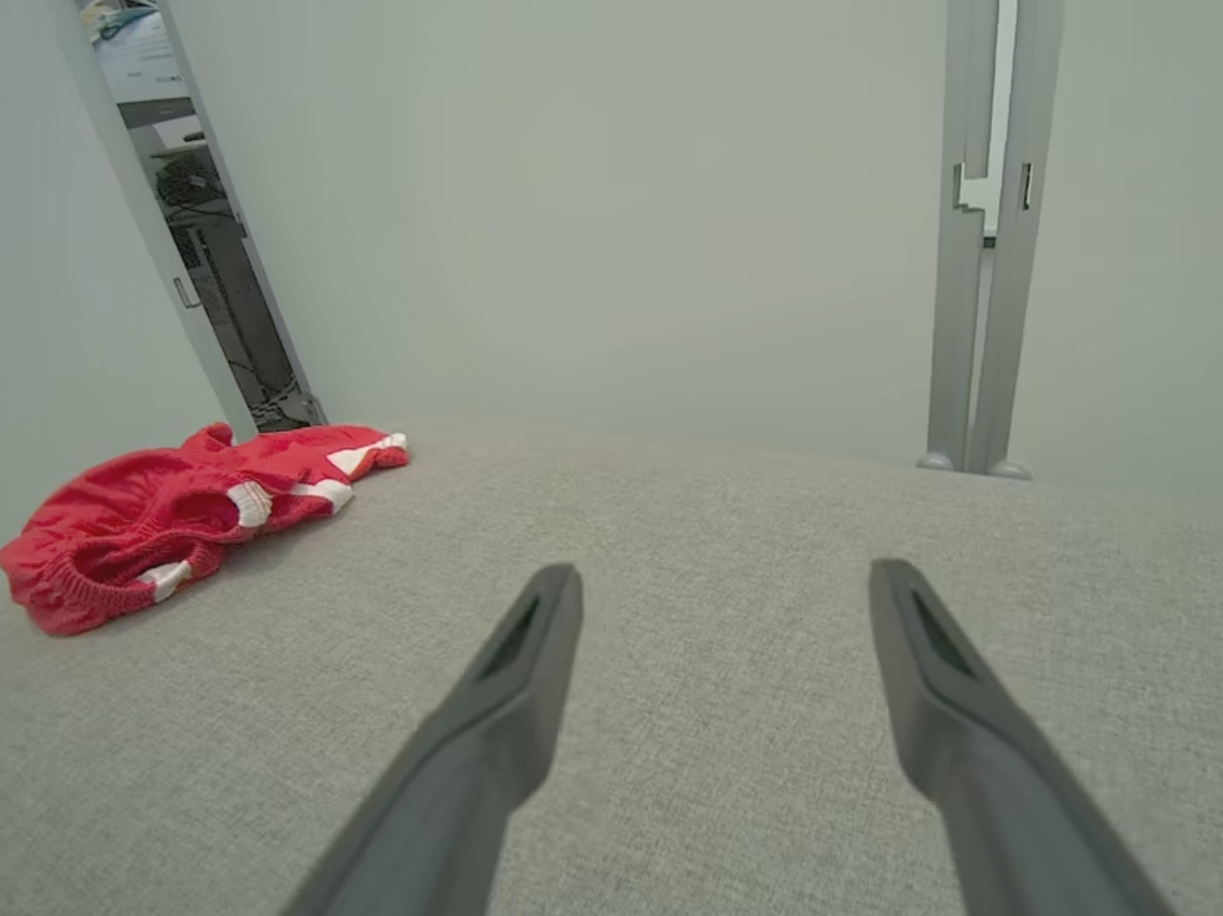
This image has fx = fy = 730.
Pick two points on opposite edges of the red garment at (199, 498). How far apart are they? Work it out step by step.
Actual size ≈ 25.0 cm
Endpoints: (10, 593), (345, 425)
Size in pixels = √((345 − 10)² + (593 − 425)²) = 375 px
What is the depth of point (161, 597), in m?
0.380
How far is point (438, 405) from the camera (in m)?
1.028
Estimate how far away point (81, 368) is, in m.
0.754
